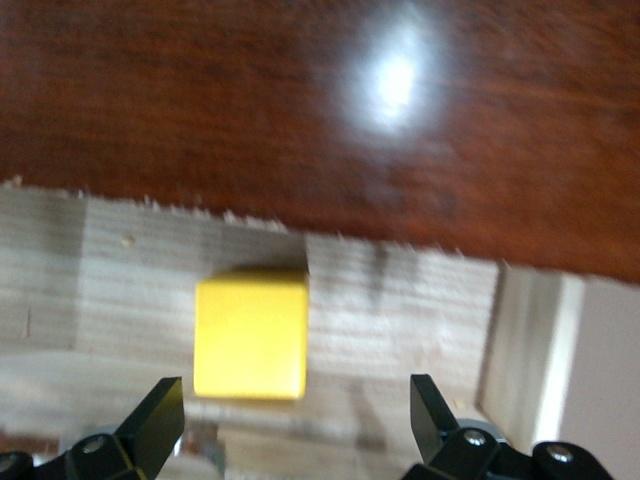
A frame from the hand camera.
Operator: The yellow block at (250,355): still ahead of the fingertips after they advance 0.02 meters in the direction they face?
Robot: no
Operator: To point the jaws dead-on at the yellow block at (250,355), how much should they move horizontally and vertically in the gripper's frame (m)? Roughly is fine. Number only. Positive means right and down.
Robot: [-0.02, -0.01]
